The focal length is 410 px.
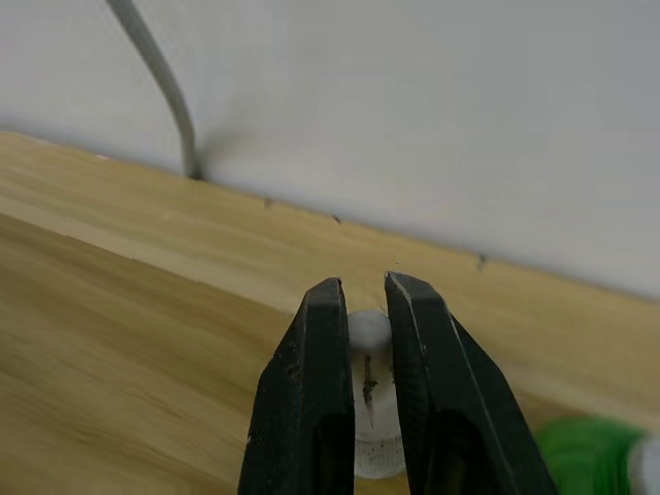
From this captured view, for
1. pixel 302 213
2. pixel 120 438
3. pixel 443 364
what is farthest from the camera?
pixel 302 213

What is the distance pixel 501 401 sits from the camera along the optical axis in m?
0.062

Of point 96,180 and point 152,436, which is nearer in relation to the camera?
point 152,436

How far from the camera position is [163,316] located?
0.166 meters

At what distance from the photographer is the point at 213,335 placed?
6.25 inches

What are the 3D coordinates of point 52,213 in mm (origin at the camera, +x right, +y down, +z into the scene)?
(-147, -20, 210)

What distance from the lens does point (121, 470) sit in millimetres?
130

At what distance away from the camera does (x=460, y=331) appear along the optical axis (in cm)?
7.4

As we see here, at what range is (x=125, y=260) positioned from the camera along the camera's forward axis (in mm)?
185

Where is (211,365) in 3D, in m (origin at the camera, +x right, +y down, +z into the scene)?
(-0.045, 0.043, 0.151)

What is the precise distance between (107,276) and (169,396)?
68mm

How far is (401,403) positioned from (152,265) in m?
0.145

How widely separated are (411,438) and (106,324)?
14.4cm

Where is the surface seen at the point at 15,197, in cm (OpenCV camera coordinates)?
(-17.4, -3.0, 22.0)

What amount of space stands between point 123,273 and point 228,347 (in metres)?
0.065

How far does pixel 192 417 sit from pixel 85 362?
0.166ft

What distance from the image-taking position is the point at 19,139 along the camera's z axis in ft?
0.836

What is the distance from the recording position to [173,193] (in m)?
0.218

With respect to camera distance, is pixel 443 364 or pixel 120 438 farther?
pixel 120 438

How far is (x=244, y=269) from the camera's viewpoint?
181mm

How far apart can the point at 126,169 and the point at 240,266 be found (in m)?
0.109

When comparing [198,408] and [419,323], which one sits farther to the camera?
[198,408]

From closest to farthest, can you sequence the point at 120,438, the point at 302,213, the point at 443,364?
the point at 443,364 → the point at 120,438 → the point at 302,213
